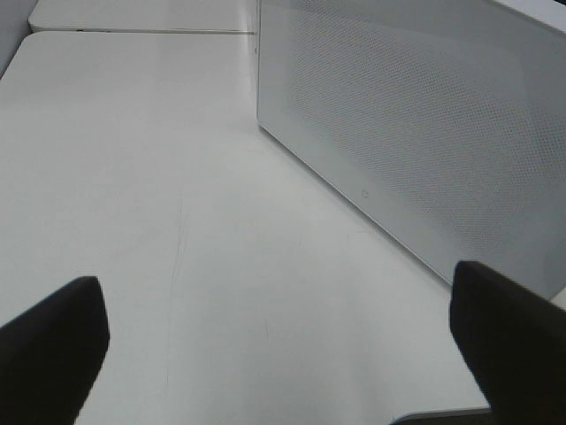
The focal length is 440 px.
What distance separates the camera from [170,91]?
628 millimetres

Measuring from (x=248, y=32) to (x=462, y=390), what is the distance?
2.034 feet

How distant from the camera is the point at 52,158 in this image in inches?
20.75

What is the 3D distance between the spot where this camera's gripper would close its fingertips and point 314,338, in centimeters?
28.8

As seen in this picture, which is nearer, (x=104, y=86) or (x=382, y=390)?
(x=382, y=390)

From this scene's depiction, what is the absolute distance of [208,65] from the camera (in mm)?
677

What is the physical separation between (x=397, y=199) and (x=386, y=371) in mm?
157

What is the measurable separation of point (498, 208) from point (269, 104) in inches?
11.54

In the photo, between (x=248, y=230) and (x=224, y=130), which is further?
(x=224, y=130)

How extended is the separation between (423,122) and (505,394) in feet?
0.94

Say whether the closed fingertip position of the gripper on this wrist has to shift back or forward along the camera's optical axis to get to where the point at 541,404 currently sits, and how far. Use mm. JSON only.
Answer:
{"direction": "back", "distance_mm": 36}

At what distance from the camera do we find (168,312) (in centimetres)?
40.1

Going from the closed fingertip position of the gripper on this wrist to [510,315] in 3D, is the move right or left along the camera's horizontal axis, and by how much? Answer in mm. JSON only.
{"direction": "right", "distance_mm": 49}

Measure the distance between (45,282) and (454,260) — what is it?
382 mm

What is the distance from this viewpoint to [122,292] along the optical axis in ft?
1.35

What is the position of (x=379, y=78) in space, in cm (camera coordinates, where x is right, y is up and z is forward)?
(8.4, 9.8, 37.2)

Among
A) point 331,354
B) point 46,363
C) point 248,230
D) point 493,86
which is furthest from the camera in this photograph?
point 248,230

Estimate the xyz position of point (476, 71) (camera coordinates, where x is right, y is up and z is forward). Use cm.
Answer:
(13.3, 8.3, 30.0)

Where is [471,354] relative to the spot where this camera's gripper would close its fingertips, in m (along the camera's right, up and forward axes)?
(0.049, -0.009, -0.008)

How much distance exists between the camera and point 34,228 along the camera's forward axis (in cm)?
45.7

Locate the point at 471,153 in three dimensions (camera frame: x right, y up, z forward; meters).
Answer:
(0.144, 0.030, 0.333)

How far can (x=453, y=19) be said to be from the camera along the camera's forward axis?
29.7 centimetres

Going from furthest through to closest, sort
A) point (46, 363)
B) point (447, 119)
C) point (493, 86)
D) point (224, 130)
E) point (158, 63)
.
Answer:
point (158, 63) > point (224, 130) > point (447, 119) > point (493, 86) > point (46, 363)

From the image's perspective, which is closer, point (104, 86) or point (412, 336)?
point (412, 336)

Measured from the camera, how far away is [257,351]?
0.38 meters

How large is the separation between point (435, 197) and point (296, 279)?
0.15 metres

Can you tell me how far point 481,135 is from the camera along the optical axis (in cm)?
32.0
